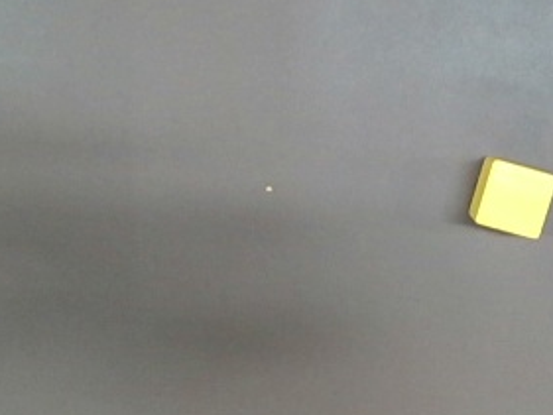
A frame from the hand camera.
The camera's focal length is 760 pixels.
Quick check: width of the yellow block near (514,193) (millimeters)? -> 54 millimeters
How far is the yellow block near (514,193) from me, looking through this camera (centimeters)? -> 56.7 centimeters
